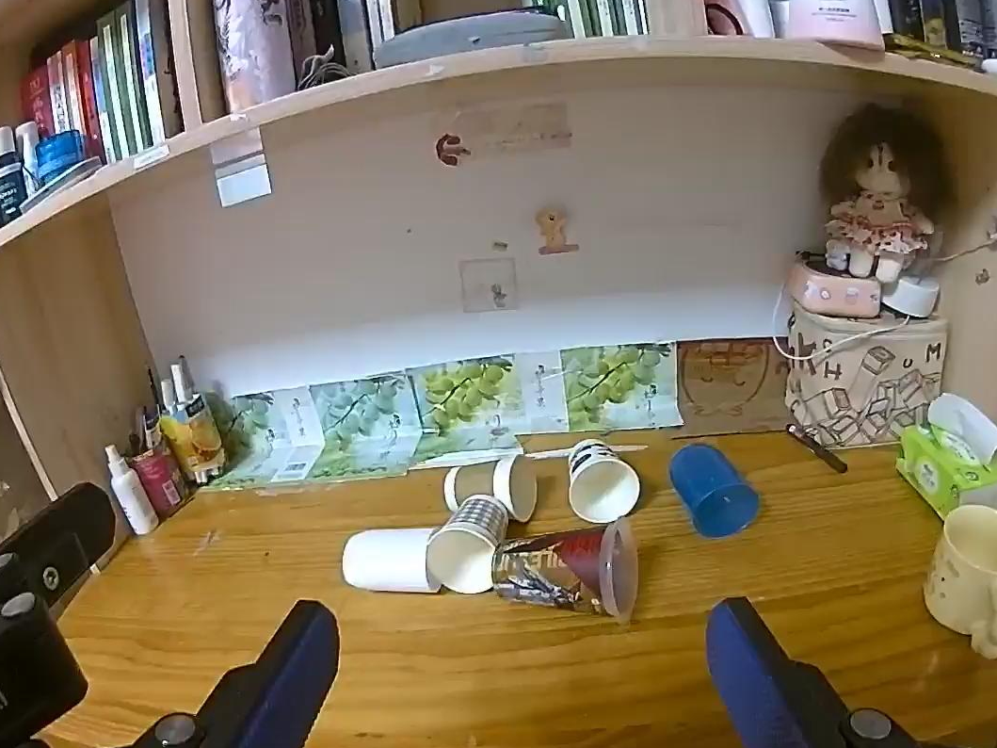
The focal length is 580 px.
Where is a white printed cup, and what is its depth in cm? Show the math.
Location: (602, 481)
Edge pixels: (570, 481), (639, 481)
Size in pixels = 639 - 570 = 69 px
Physical size ≈ 7.3 cm
Distance from the camera = focal length * physical size / size in pixels = 580 * 7.3 / 69 = 61.4 cm
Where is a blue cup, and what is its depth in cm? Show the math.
Location: (722, 502)
Edge pixels: (684, 503), (739, 474)
Size in pixels = sqrt((739 - 684)^2 + (503 - 474)^2) = 62 px
Physical size ≈ 6.1 cm
Distance from the camera = focal length * physical size / size in pixels = 580 * 6.1 / 62 = 57.1 cm
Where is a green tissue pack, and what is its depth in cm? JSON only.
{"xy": [941, 468], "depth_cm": 49.4}
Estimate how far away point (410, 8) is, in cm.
47.9
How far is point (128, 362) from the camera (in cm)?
71.3
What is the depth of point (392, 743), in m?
0.398
